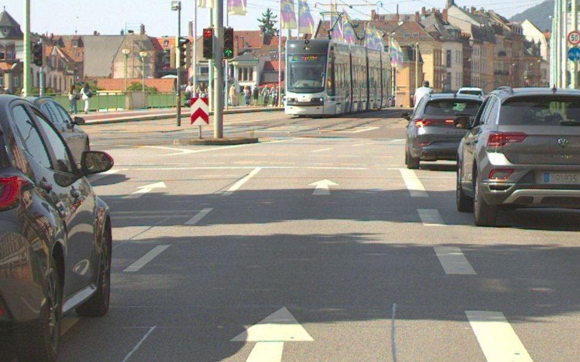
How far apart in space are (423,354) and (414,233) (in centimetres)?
958

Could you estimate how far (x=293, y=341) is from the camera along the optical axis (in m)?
12.2

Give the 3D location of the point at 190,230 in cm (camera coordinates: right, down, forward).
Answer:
(-104, 51, 2181)

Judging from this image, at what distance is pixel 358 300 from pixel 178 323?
182 cm

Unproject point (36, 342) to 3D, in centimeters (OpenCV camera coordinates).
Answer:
(-127, 81, 1048)

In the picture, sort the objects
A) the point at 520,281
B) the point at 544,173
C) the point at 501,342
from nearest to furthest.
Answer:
the point at 501,342
the point at 520,281
the point at 544,173

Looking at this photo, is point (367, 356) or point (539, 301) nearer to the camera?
point (367, 356)

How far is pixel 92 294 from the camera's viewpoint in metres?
12.5

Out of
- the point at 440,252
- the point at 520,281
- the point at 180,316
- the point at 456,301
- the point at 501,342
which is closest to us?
the point at 501,342

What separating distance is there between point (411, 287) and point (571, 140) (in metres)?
6.99

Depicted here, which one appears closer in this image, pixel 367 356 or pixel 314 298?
pixel 367 356

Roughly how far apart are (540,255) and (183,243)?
357 cm

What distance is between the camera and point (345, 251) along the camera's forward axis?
19131mm

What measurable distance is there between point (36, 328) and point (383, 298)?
16.1ft

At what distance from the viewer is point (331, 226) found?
22.0m

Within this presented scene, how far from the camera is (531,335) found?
12638mm

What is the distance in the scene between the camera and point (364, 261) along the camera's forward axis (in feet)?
59.2

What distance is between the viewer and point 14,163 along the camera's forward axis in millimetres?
10706

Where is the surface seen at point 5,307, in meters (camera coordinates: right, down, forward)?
(-1.40, 0.62, 10.29)

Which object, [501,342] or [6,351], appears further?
[501,342]

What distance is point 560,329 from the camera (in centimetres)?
1305

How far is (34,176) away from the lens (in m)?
10.8

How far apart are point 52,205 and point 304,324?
10.1ft
